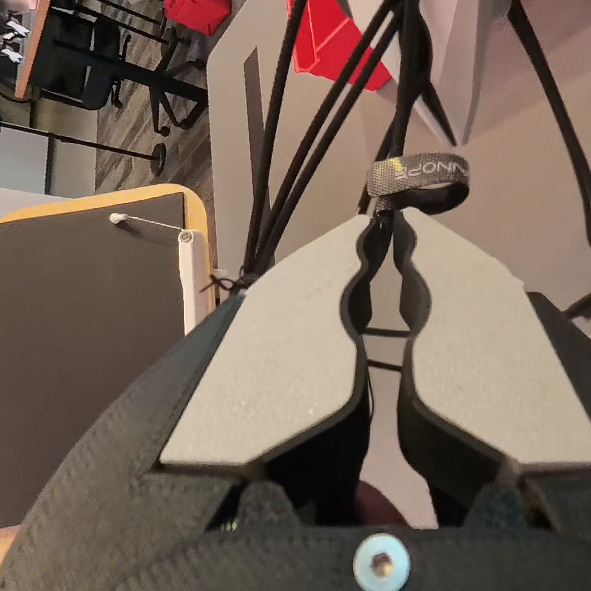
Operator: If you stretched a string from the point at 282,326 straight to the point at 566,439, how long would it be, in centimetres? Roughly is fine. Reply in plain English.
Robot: Straight-line distance, the point at 282,326 to the point at 566,439: 5 centimetres.
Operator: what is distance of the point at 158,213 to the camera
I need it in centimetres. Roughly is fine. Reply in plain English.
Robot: The camera sees the point at 158,213 at a depth of 50 centimetres.
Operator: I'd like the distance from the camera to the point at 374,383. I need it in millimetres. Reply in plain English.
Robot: Along the camera's viewing axis, the point at 374,383 is 485 millimetres out.
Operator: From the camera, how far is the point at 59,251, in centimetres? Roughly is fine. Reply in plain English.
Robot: The point at 59,251 lies at roughly 51 centimetres from the camera.
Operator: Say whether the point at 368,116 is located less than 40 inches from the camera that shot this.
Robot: Yep.
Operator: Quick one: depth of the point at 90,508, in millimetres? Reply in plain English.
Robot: The point at 90,508 has a depth from the camera of 67 millimetres.
